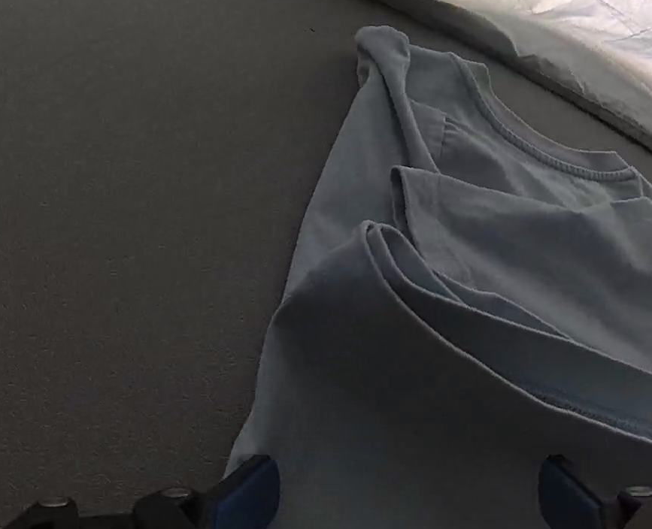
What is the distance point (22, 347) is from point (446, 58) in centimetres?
29.2

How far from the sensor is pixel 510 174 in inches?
12.00

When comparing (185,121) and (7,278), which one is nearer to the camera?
(7,278)

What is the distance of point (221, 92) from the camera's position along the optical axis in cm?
28.4

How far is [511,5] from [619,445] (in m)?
0.37

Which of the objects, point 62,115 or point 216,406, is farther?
point 62,115

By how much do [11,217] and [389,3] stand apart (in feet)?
1.04

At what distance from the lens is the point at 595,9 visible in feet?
1.25

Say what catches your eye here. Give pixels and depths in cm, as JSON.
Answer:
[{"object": "light blue T-shirt", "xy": [486, 267], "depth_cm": 25.1}, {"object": "grey table", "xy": [36, 237], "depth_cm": 20.4}]

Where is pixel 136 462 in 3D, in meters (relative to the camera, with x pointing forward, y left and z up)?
(0.172, 0.065, -0.064)

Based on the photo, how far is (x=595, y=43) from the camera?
1.367 ft

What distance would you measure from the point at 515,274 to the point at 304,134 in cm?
12.8

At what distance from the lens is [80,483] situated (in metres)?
0.16

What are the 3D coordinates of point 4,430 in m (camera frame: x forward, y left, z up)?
(0.161, 0.111, -0.051)

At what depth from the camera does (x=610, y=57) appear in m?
0.43

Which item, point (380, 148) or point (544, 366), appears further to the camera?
point (380, 148)

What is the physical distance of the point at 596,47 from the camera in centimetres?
42.2

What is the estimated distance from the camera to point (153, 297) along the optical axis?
20.8 cm
